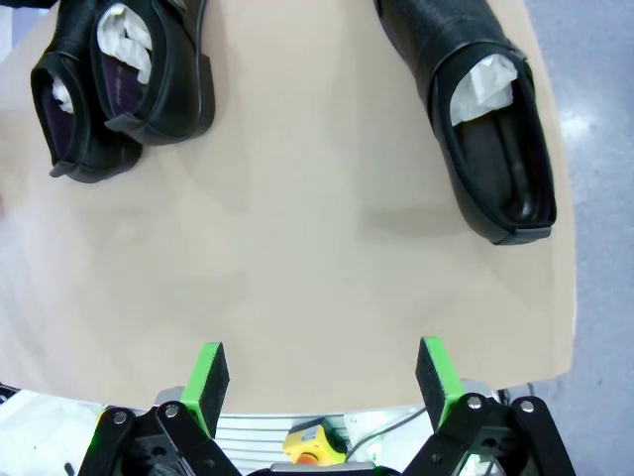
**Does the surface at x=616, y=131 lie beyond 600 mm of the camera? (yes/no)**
Yes.

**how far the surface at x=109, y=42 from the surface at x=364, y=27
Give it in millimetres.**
212

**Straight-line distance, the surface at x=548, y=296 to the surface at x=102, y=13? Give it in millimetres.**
457

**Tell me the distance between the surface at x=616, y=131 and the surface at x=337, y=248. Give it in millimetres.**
1264

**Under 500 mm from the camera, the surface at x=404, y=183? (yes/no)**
Yes.

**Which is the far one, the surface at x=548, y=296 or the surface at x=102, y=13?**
surface at x=548, y=296

